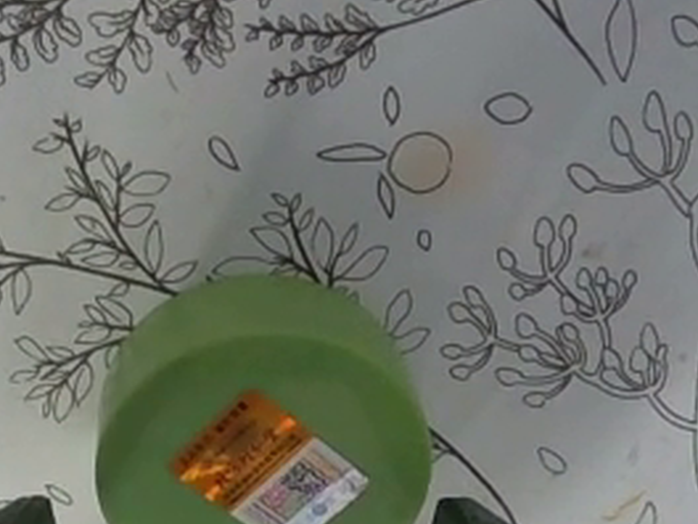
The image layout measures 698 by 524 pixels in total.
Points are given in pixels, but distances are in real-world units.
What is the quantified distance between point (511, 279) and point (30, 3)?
7.9 cm

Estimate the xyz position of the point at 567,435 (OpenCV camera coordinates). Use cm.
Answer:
(3.6, 2.9, 17.4)

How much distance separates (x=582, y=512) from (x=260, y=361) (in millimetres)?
75

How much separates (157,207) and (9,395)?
1.53 inches

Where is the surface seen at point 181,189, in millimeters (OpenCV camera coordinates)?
(-24, -10, 147)

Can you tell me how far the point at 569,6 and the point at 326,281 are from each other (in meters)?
0.050

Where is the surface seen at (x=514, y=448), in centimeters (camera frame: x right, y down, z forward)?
(2.7, 3.1, 17.4)

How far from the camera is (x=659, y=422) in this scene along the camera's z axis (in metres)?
0.176

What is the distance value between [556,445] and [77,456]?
79mm

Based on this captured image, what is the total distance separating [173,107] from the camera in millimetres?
142

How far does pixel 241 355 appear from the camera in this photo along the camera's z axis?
13.9 cm

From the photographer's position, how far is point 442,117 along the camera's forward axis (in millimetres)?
148

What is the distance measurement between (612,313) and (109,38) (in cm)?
8.6

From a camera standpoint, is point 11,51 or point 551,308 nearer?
point 11,51

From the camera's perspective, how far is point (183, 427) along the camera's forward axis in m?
0.142

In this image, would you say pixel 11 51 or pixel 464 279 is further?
pixel 464 279

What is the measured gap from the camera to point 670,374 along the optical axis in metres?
0.172

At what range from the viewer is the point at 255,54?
0.462 feet

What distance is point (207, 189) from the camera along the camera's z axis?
0.147 m

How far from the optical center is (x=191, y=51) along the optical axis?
0.457ft
